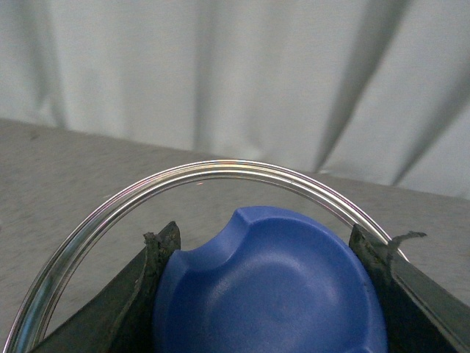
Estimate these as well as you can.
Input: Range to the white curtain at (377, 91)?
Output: about 341 mm
